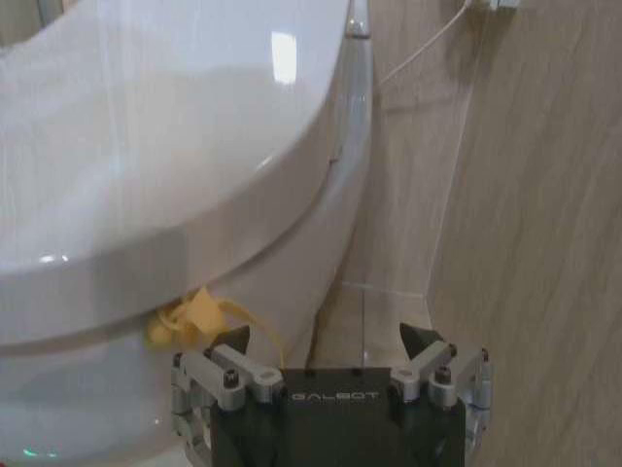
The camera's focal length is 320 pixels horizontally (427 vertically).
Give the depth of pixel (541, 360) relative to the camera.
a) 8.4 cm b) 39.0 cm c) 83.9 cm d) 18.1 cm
b) 39.0 cm
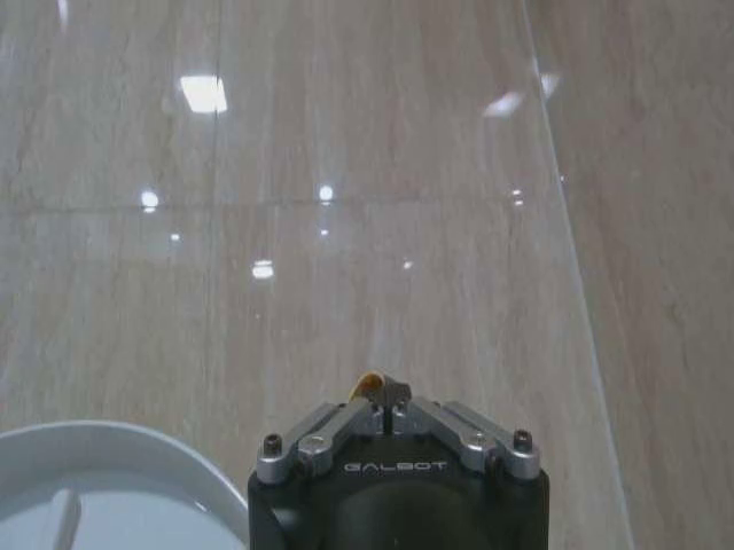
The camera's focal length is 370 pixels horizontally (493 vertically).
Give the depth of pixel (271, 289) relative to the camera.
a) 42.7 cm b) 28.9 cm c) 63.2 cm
c) 63.2 cm
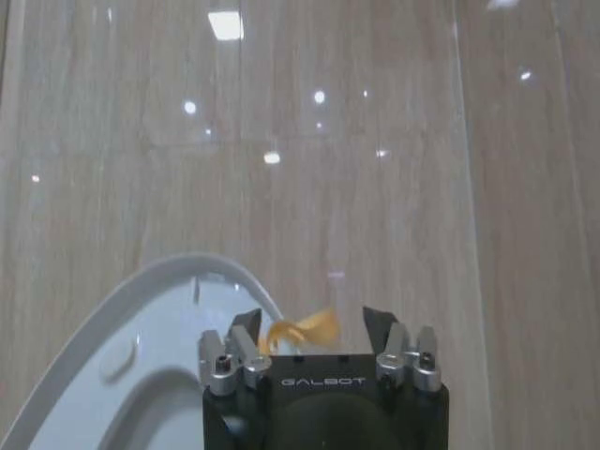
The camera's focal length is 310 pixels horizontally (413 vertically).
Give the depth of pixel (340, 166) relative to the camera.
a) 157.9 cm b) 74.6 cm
b) 74.6 cm
